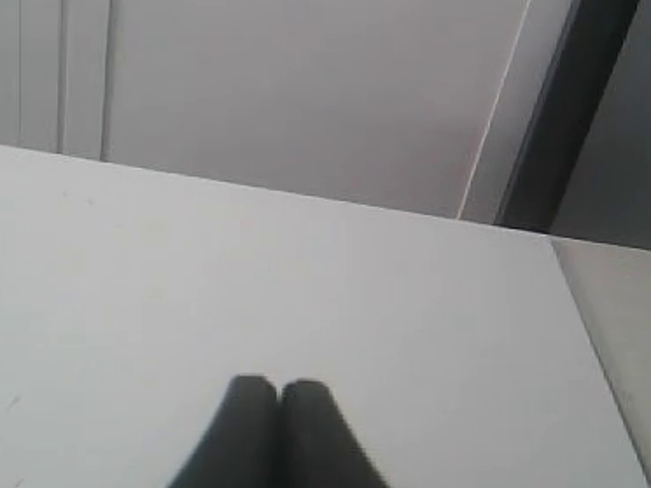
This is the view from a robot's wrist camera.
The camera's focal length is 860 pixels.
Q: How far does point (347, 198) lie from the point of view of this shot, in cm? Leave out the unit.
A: 94.5
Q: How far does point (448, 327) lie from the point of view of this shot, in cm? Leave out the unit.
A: 66.0
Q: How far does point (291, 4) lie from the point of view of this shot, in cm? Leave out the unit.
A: 82.9
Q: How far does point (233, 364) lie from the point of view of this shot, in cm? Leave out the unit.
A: 58.8
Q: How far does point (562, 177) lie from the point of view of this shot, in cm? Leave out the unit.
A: 88.6
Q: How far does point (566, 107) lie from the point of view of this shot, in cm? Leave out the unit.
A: 84.6
